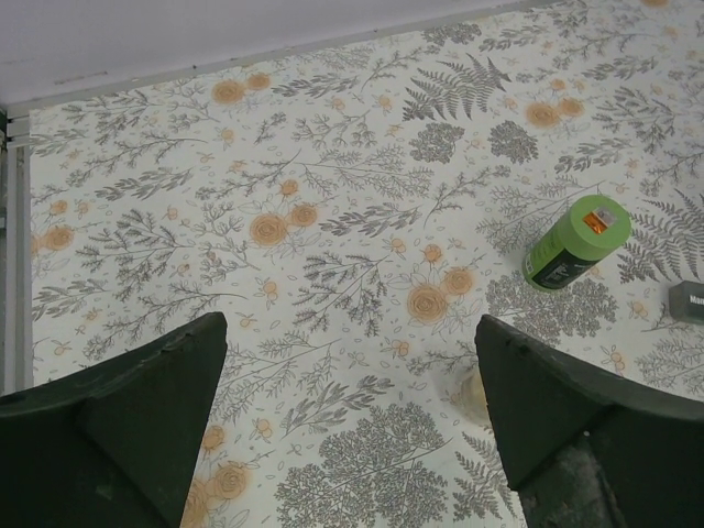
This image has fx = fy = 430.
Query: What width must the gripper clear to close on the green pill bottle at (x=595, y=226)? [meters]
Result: 0.045 meters
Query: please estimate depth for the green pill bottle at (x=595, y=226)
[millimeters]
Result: 343 millimeters
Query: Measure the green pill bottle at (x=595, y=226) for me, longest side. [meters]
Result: 0.108 meters
